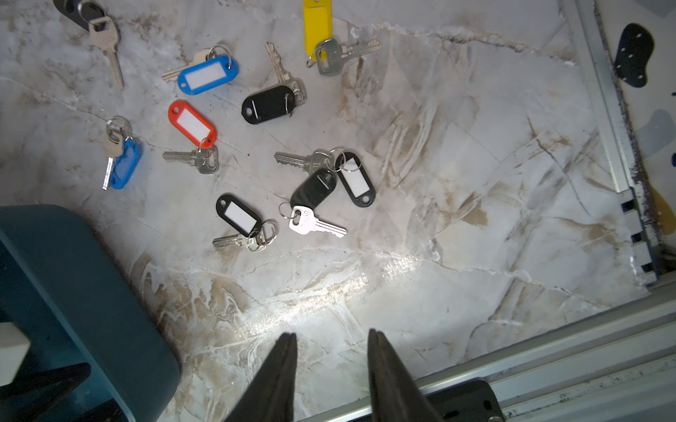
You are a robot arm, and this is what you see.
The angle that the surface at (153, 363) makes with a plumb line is 10 deg.
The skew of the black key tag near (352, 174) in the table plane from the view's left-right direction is 61 deg.
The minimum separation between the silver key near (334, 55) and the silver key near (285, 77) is 0.016 meters.
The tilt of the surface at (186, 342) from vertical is 90 deg.
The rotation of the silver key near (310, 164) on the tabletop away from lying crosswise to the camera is 2 deg.
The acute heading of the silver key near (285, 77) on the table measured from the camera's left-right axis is 49 deg.
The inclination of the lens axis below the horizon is 79 deg.
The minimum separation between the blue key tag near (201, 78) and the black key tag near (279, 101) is 0.017 meters.
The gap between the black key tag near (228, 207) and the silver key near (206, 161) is 0.021 meters.
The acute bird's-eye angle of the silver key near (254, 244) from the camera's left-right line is 1 deg.
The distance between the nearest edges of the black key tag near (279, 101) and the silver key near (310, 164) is 0.026 meters.
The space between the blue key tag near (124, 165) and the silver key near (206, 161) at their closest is 0.019 meters.
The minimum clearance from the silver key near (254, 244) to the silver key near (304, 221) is 0.026 meters.
